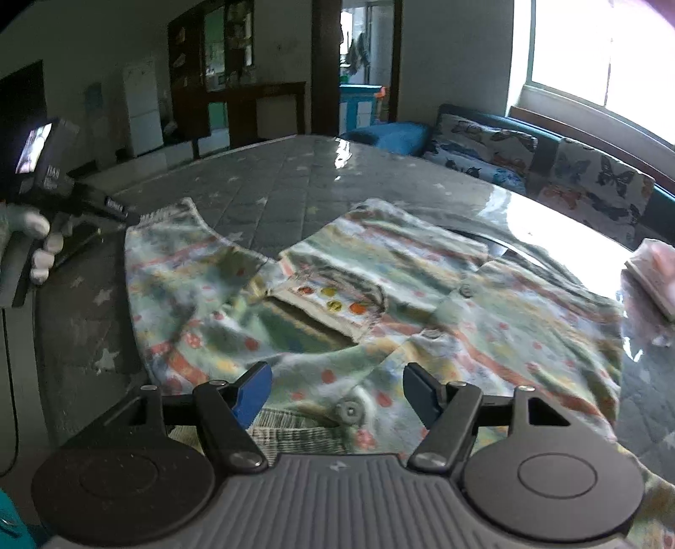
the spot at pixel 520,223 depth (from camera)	393 mm
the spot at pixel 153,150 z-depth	3671 mm
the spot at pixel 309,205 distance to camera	401 mm
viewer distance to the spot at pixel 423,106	1828 mm
